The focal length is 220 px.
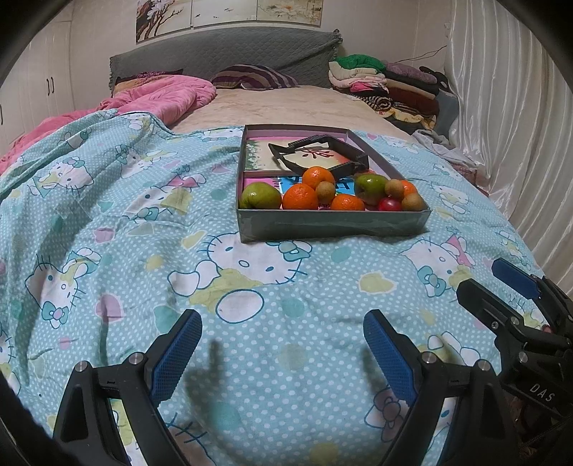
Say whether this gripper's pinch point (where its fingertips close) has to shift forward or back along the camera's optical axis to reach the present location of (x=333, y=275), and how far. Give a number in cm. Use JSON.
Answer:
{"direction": "forward", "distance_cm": 5.7}

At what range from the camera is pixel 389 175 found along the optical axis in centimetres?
30.2

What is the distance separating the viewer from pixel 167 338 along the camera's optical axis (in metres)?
0.082

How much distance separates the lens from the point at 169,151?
1.184ft

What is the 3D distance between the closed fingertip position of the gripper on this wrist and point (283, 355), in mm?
35

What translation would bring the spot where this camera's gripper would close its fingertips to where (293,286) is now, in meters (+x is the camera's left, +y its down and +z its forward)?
(-0.008, -0.005, 0.046)

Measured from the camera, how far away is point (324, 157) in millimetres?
332

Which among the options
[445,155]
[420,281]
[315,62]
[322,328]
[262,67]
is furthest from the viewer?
[315,62]

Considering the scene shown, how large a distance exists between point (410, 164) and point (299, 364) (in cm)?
45.5

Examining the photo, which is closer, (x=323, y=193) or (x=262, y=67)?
(x=323, y=193)

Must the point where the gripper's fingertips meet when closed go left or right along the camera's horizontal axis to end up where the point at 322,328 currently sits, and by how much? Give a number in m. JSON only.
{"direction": "right", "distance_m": 0.028}

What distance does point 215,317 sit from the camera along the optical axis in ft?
0.472

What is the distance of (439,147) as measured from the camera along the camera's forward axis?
106.1 centimetres

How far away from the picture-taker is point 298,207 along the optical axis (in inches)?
8.21

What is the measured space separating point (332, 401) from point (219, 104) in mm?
1004

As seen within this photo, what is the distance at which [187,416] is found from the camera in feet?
0.311

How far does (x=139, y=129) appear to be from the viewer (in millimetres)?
334

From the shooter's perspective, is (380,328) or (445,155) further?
(445,155)

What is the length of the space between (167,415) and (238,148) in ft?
1.299

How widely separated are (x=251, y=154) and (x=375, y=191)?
201 mm

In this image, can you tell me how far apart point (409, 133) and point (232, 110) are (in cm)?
136.3

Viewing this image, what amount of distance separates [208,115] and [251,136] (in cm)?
33.7

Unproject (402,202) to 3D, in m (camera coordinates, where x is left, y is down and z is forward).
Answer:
(-0.134, -0.054, 0.219)

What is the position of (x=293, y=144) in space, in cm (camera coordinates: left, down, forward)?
(-1.5, -17.6, 33.4)

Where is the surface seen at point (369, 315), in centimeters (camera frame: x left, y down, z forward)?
(-4.5, 3.4, 10.6)

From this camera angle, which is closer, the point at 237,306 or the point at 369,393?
the point at 369,393

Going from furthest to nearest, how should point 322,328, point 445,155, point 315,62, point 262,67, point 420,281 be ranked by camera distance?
1. point 315,62
2. point 262,67
3. point 445,155
4. point 420,281
5. point 322,328
